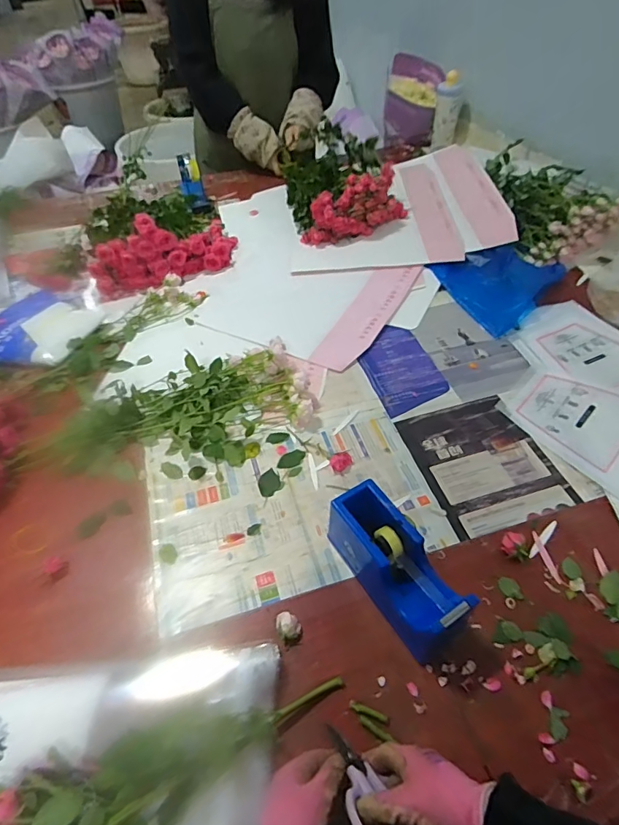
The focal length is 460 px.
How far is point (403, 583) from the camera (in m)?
0.543
